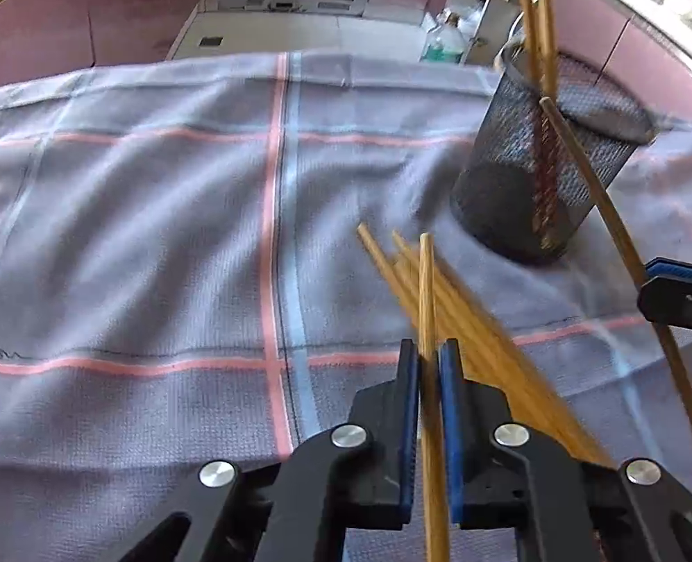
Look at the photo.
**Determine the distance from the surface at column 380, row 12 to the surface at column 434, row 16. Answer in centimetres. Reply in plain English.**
Straight-line distance, the surface at column 380, row 12 to the surface at column 434, row 16: 30.4 cm.

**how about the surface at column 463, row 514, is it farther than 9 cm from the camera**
no

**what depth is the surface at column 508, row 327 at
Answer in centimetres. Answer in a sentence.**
Looking through the camera, the surface at column 508, row 327 is about 20.1 cm away.

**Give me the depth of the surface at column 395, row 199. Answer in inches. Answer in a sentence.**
In this image, the depth of the surface at column 395, row 199 is roughly 9.4 in.

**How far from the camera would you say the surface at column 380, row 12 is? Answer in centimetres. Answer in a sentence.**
Relative to the camera, the surface at column 380, row 12 sits at a depth of 203.7 cm.

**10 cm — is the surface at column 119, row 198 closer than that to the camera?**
no

